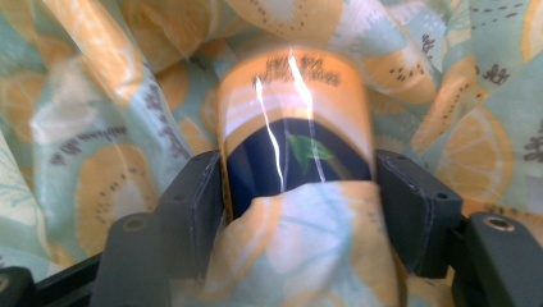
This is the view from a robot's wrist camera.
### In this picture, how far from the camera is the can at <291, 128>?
Around 8.3 cm.

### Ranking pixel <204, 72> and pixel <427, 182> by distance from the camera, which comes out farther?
Pixel <204, 72> is farther.

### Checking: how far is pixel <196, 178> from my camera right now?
7.8 cm, roughly.

